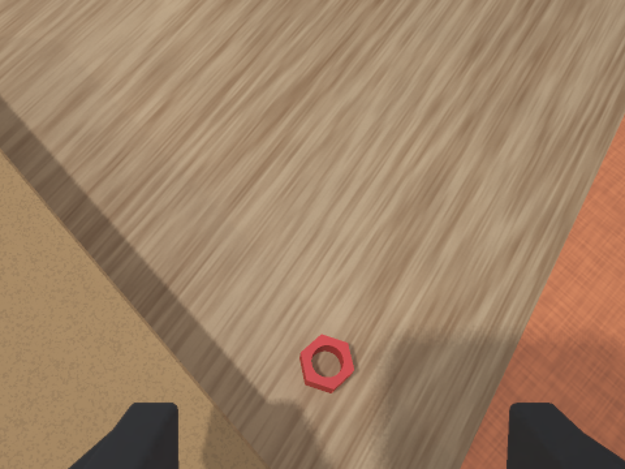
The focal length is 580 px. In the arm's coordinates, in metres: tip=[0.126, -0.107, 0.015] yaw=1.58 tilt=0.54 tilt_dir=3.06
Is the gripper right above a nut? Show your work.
Nut: pixel (333, 348)
Spot straight below the gripper: (314, 463)
Error right in the picture ≈ 0.006 m
Error up in the picture ≈ 0.036 m
Picture right, in the arm's axes = (cos(yaw), sin(yaw)) = (cos(1.58), sin(1.58)) = (-0.009, 1.000)
Picture up, in the arm's axes = (-sin(yaw), cos(yaw)) = (-1.000, -0.009)
Move = error right · picture right + error up · picture up = 0.006 · (-0.009, 1.000) + 0.036 · (-1.000, -0.009) = (-0.036, 0.006) m
Target = tip + move = (0.126, -0.107) + (-0.036, 0.006) = (0.090, -0.101) m
Length of the move = √((-0.036)² + 0.006²) = 0.036 m
Lined up (within 0.02 m)? 0.036 ≥ 0.02, so no
